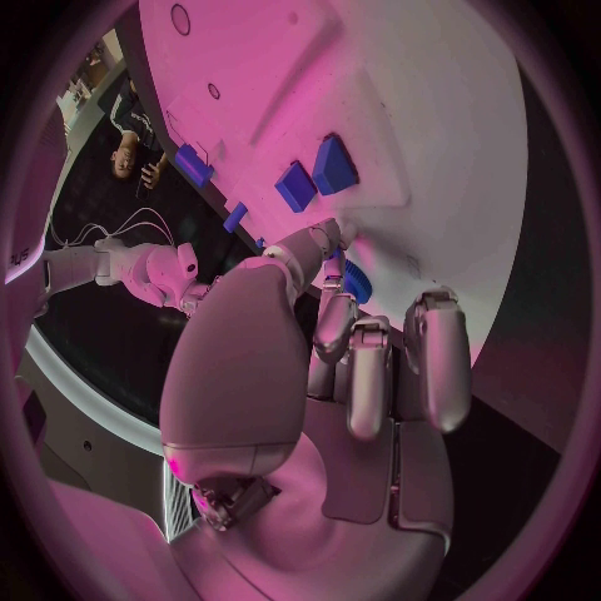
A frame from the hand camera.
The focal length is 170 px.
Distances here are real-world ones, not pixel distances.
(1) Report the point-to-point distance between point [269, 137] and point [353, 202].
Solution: around 0.075 metres
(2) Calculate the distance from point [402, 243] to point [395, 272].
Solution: around 0.030 metres
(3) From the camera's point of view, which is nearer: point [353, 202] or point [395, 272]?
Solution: point [353, 202]
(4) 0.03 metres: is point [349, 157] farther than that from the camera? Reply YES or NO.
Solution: YES
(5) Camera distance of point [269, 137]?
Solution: around 0.102 metres
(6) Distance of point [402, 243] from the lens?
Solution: around 0.094 metres
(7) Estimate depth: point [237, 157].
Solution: around 0.151 metres
